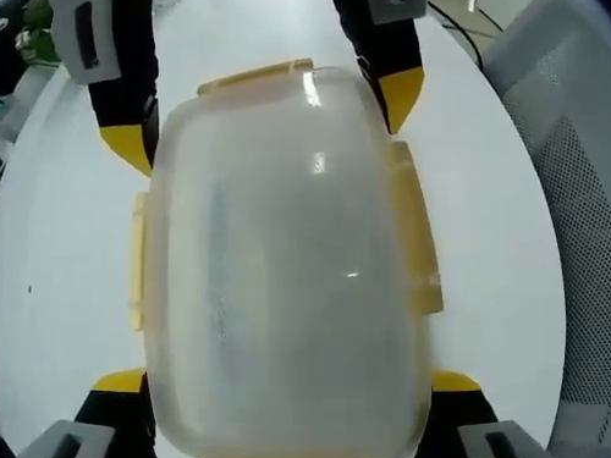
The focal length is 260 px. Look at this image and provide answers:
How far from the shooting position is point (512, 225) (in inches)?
5.56

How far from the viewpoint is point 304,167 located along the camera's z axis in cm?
12.9

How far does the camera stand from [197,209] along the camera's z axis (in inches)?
5.04

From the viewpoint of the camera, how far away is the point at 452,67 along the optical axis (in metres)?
0.190

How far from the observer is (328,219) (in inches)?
4.75

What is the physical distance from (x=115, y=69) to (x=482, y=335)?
0.223 m

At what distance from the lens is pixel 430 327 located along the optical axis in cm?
13.4

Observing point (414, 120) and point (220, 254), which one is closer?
point (220, 254)

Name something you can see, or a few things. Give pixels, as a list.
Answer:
- grey mesh chair [598,225]

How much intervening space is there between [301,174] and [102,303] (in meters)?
0.212

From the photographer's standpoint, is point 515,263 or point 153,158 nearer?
point 153,158

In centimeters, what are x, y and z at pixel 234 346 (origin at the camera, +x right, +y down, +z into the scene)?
(-3.4, 5.4, 10.9)

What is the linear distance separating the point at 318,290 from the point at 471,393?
8.0 centimetres

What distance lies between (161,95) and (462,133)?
1.021ft

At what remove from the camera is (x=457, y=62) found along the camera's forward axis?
191mm

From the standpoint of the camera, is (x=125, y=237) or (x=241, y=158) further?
(x=125, y=237)

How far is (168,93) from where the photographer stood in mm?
241

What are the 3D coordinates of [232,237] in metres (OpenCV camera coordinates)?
(-0.036, 0.004, 0.125)
